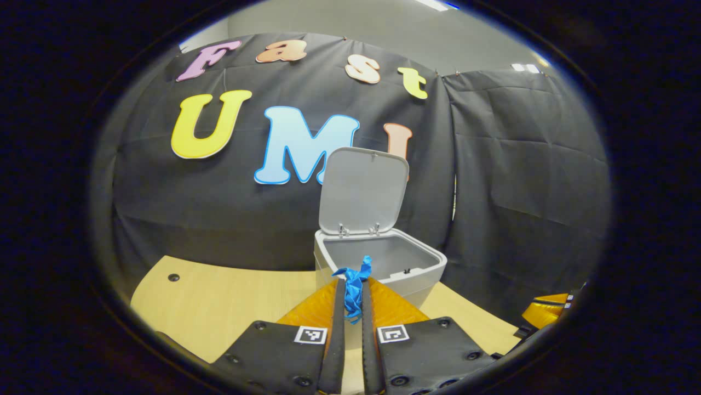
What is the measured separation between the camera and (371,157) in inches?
15.46

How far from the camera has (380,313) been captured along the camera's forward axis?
0.09 meters

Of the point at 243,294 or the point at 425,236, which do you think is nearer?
the point at 243,294

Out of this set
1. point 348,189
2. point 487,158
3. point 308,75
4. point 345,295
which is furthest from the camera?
point 487,158

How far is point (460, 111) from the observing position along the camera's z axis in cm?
89.2

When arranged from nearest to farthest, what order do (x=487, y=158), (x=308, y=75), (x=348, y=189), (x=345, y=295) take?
(x=345, y=295)
(x=348, y=189)
(x=308, y=75)
(x=487, y=158)

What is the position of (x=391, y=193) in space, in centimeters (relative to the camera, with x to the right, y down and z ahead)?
(11.2, -2.5, 44.2)

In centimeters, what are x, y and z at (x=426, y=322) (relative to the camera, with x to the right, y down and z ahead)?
(4.2, 7.3, 6.5)

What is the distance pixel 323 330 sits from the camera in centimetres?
6.7

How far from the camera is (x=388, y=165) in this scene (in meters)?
0.42

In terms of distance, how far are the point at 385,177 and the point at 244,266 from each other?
2.314ft

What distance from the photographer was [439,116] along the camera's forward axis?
34.54 inches

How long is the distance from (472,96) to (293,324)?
5.006 ft

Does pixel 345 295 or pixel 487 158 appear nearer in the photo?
pixel 345 295

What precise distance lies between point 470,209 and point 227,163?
1.22 m

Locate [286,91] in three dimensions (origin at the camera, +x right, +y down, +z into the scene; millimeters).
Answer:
(-254, -518, 553)

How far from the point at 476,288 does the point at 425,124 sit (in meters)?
1.14

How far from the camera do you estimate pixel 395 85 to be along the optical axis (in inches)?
28.71

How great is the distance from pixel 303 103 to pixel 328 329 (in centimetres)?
76.8

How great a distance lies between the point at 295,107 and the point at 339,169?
0.46 meters

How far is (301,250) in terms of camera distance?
697 millimetres

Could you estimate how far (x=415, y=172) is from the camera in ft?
2.91
